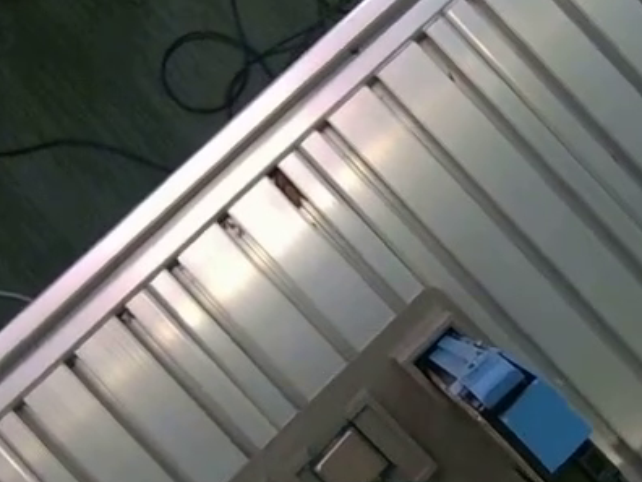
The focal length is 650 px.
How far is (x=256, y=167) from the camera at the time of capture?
1.260ft

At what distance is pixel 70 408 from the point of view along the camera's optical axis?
0.376 m

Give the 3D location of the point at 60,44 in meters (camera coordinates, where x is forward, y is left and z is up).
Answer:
(1.254, 0.491, 0.371)

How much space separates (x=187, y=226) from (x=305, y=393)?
0.119 m

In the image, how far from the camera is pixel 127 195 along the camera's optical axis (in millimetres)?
1232

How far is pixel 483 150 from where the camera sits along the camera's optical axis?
383mm

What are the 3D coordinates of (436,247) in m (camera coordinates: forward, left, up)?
(0.381, -0.069, -0.004)

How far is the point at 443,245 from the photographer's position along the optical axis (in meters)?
0.379

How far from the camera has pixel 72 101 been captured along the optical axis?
4.090 ft

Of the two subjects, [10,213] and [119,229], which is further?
[10,213]

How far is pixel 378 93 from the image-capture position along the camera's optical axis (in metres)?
0.391

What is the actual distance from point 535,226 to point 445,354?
12.0 cm

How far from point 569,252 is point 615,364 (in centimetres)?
7.2

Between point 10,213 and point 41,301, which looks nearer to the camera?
point 41,301

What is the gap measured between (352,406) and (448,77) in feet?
0.663

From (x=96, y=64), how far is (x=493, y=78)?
3.414ft

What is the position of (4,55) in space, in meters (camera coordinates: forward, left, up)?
(1.254, 0.597, 0.349)

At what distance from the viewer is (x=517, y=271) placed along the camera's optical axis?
1.234 feet

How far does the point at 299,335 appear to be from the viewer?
1.234 ft

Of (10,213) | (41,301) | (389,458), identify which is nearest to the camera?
(389,458)

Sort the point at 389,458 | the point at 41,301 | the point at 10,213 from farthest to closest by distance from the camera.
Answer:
the point at 10,213 > the point at 41,301 > the point at 389,458

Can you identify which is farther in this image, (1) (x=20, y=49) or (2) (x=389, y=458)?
(1) (x=20, y=49)

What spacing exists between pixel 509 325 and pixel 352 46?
7.53 inches
